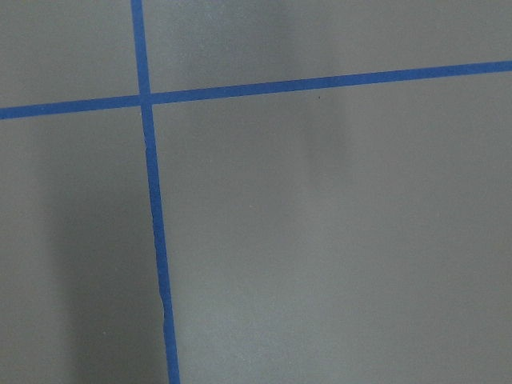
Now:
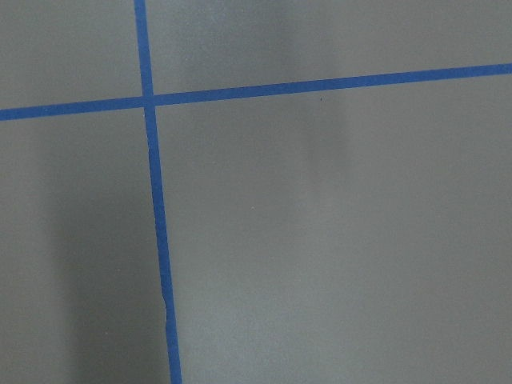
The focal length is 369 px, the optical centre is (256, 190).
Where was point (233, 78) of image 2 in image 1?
[230, 76]
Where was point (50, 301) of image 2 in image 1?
[47, 300]
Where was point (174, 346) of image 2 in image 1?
[172, 346]
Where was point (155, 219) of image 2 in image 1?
[153, 218]
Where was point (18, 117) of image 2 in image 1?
[15, 116]
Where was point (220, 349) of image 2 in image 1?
[218, 348]
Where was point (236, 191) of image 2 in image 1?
[234, 190]
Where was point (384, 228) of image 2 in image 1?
[383, 227]
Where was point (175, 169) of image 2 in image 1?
[173, 168]
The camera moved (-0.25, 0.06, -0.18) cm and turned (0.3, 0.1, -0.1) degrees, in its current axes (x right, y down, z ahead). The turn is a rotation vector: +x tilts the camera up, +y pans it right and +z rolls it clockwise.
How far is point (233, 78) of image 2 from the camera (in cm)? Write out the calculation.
Match in image 1: (230, 76)
Lens distortion: small
With the camera's turn undone = (230, 76) rotated by (-0.3, -0.1, 0.1) degrees = (230, 78)
Shift in x = 230 - 233 = -3 px, too small to triangulate
Estimated depth ≈ 34.7 cm
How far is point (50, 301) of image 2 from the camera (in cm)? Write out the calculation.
Match in image 1: (47, 300)
Lens distortion: small
With the camera's turn undone = (47, 300) rotated by (-0.3, -0.1, 0.1) degrees = (46, 302)
Shift in x = 46 - 50 = -4 px, too small to triangulate
Estimated depth ≈ 33.6 cm
